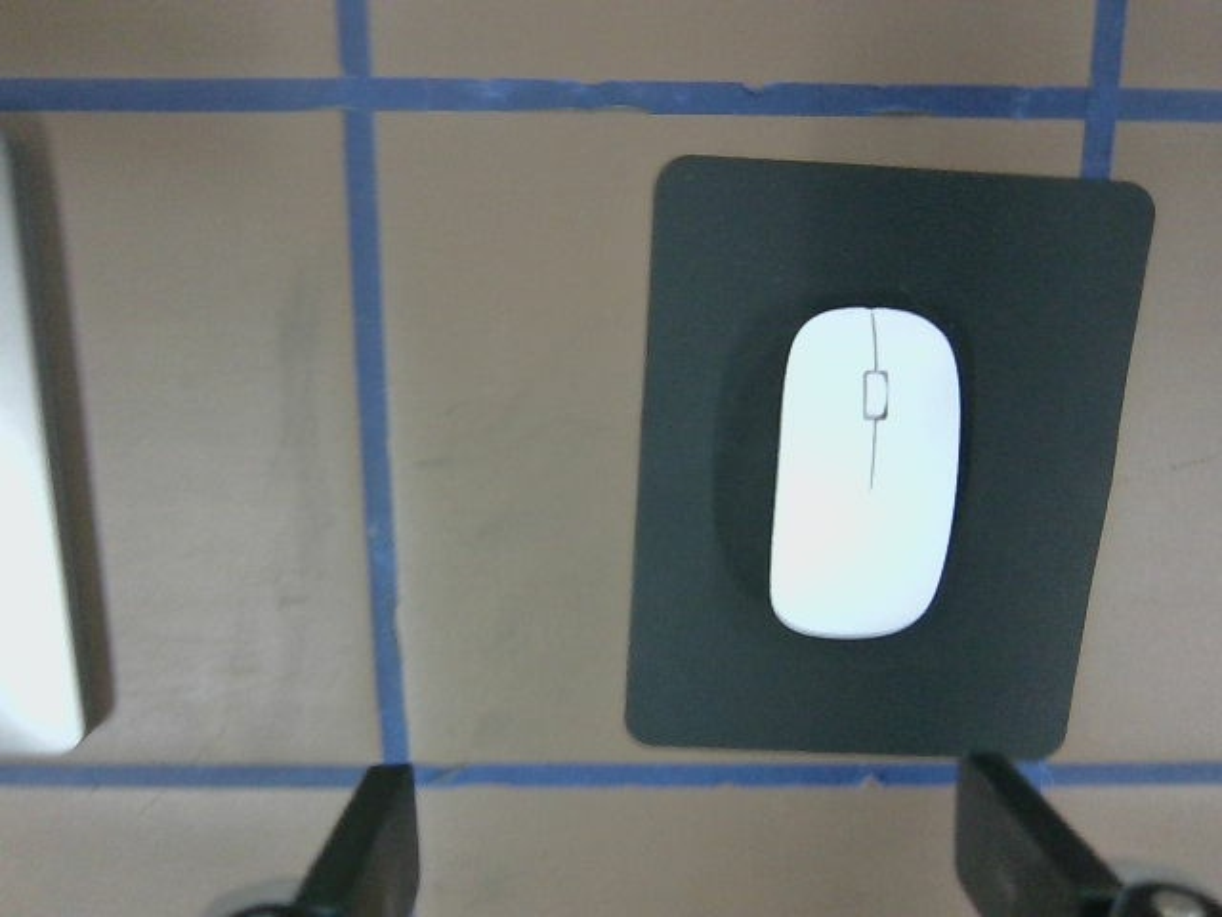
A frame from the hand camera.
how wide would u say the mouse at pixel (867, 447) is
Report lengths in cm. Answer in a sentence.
The mouse at pixel (867, 447) has a width of 5.9 cm.
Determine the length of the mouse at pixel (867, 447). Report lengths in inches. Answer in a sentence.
Judging from the image, the mouse at pixel (867, 447) is about 4.3 in long.
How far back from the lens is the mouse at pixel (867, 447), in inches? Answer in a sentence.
Looking through the camera, the mouse at pixel (867, 447) is about 11.1 in away.
